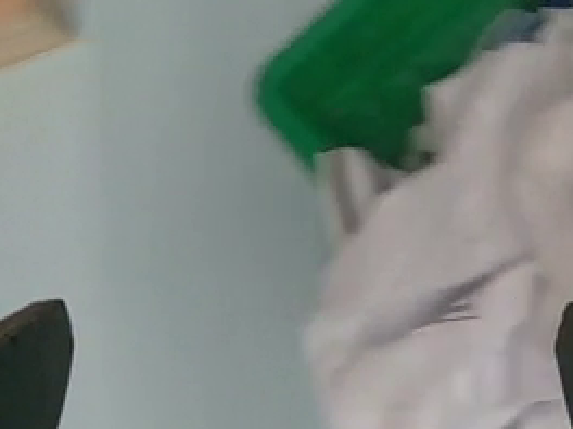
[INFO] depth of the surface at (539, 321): 30.7 cm
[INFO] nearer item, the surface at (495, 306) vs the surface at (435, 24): The surface at (495, 306)
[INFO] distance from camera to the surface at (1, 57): 45.4 cm
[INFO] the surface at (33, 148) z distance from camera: 46.0 cm
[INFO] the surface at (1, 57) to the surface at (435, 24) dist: 22.8 cm
